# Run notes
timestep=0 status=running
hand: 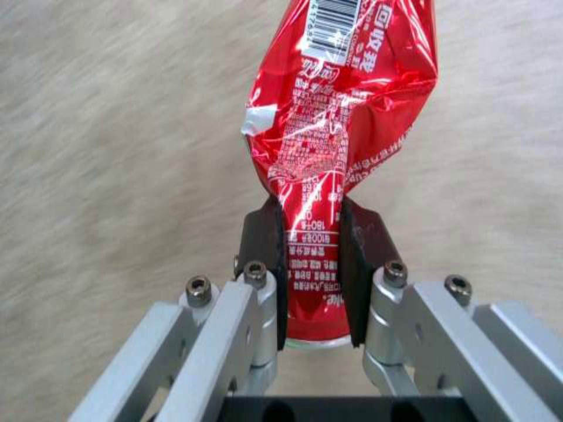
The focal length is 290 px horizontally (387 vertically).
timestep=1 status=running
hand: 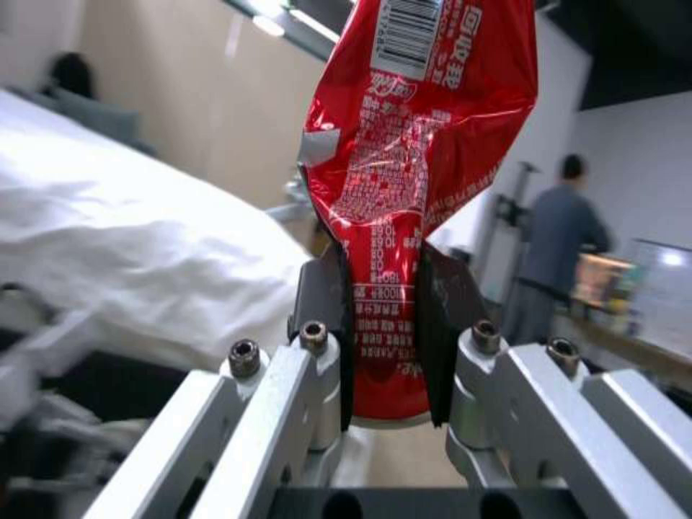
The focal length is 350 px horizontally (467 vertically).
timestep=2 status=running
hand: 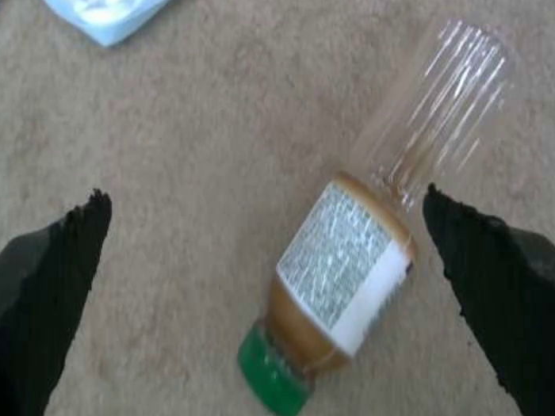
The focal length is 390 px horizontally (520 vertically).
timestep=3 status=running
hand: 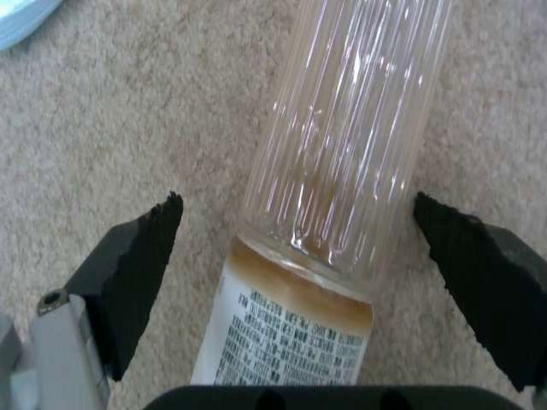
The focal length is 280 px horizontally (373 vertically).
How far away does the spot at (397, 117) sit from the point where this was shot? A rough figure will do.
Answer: 11 centimeters
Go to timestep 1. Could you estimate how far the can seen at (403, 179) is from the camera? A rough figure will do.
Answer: 12 centimeters
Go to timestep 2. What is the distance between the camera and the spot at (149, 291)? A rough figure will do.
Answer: 25 centimeters
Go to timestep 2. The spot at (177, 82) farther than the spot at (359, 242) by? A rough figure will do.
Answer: 8 centimeters
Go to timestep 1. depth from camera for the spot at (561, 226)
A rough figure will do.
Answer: 264 centimeters
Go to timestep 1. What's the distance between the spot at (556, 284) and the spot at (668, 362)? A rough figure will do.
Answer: 78 centimeters
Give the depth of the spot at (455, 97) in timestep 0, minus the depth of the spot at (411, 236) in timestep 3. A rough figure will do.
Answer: 13 centimeters
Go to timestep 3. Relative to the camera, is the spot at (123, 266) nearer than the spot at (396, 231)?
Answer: yes
